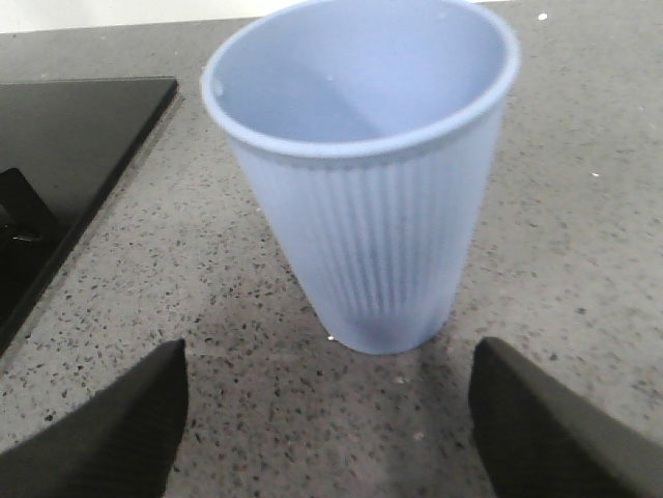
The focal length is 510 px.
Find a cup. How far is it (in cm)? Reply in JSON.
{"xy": [363, 166], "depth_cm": 11.3}
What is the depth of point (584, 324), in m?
0.192
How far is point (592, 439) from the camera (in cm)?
7.6
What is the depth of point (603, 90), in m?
0.293
